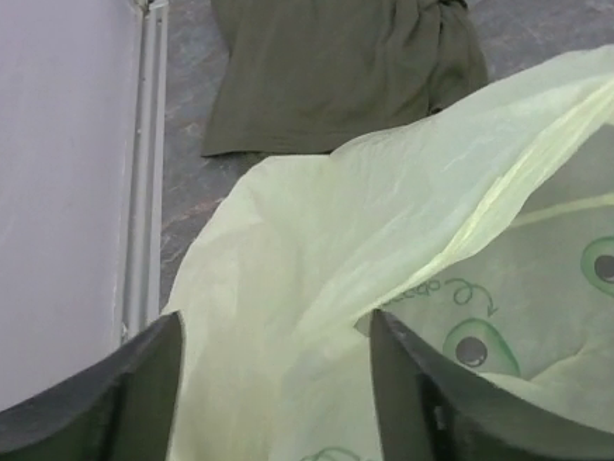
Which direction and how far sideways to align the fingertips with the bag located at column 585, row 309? Right 0.220m.
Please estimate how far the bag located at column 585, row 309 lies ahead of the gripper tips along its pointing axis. 0.139m.
